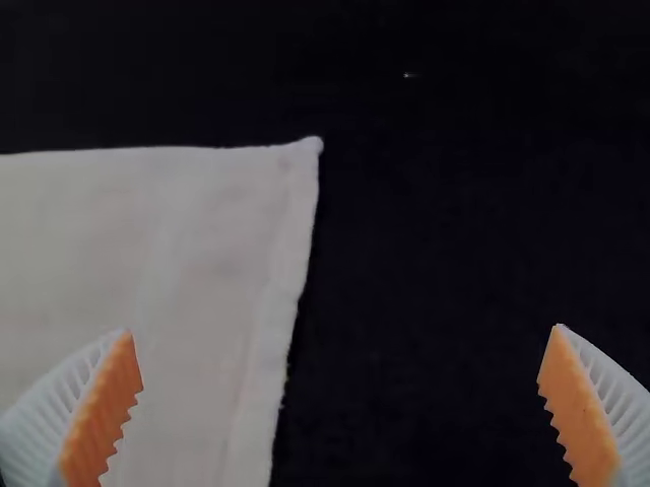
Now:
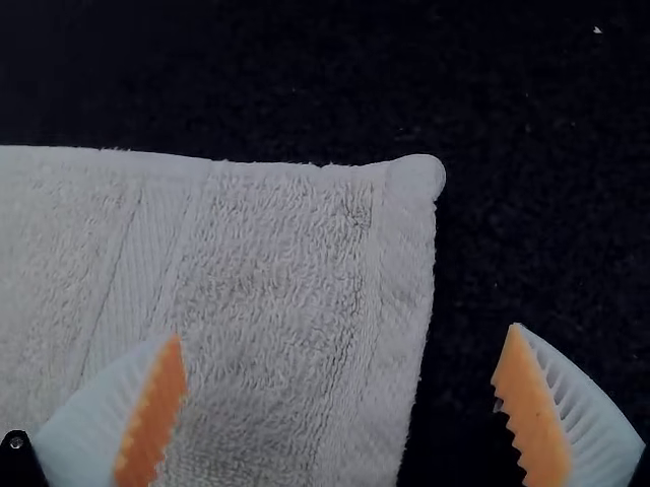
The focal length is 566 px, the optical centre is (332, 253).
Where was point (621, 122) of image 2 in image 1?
[415, 118]
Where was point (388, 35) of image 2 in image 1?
[299, 90]
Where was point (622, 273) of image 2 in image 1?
[411, 180]
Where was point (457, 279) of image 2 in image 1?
[331, 188]
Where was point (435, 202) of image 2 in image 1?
[320, 158]
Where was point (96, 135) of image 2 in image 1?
[145, 144]
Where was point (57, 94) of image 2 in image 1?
[112, 124]
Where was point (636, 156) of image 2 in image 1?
[421, 132]
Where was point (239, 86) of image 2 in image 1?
[225, 118]
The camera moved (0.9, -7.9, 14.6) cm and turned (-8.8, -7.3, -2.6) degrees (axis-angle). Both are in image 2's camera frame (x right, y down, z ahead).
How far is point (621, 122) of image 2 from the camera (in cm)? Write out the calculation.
In image 1: (415, 118)
Lens distortion: too large to triangulate
Depth: about 12.6 cm
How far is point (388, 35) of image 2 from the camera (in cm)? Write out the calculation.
In image 1: (299, 90)
Lens distortion: too large to triangulate
Depth: about 15.2 cm
